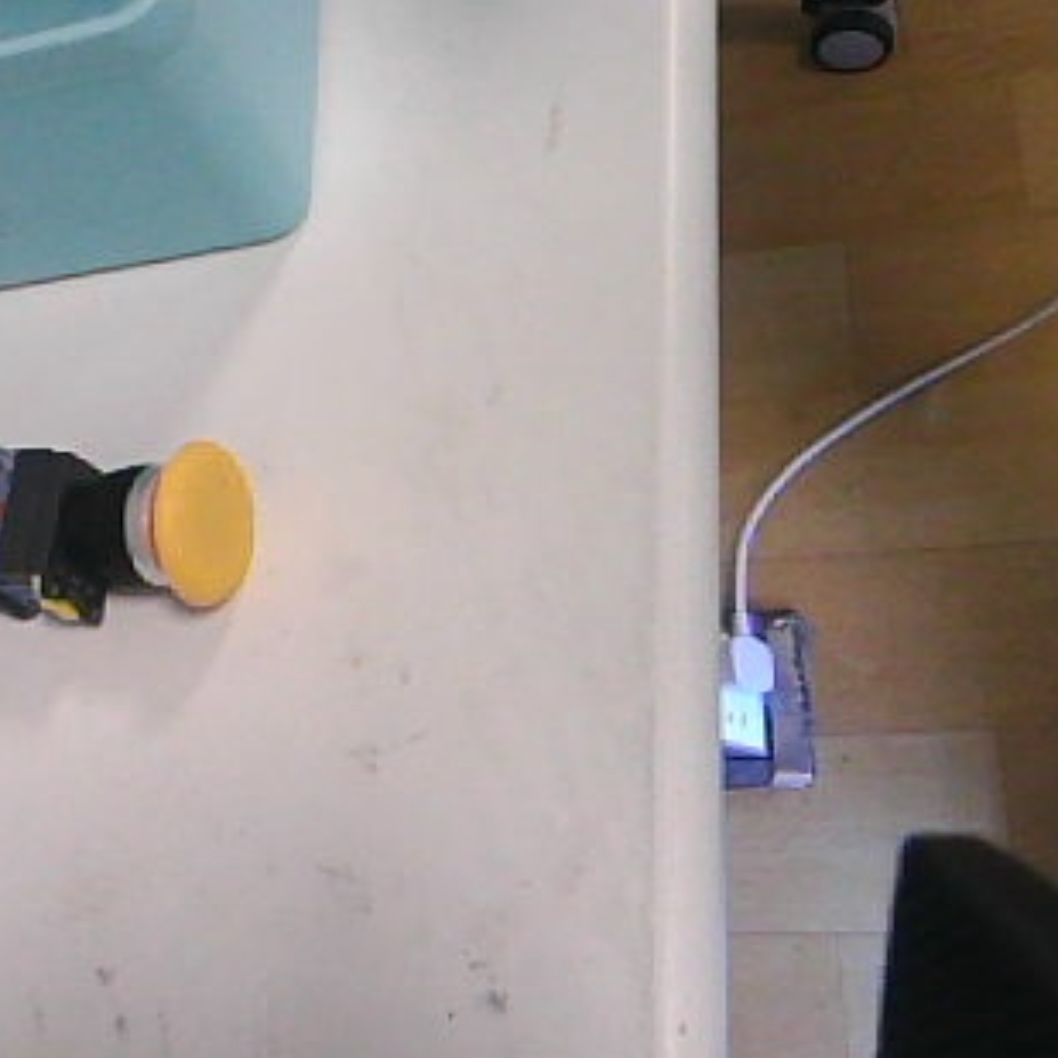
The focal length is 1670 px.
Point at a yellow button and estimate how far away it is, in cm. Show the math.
Pixel: (203, 494)
Edges: (202, 443), (202, 607)
Size in the image = 607 − 443 = 164 px
True size ≈ 3.8 cm
Depth = focal length × true size / size in the image = 1670 × 3.8 / 164 = 38.7 cm
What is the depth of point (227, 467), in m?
0.40
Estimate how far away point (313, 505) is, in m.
0.41
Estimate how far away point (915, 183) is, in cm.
130.7
